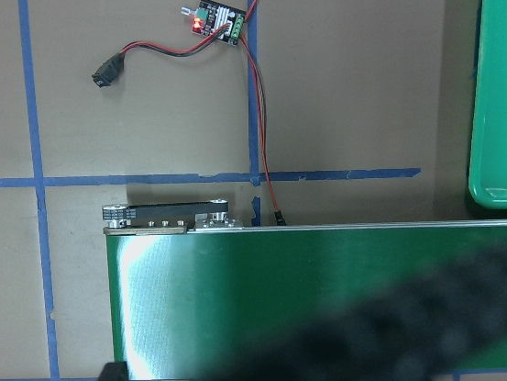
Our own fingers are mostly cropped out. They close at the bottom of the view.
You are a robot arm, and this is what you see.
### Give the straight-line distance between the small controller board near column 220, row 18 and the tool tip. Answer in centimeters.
38.6 centimeters

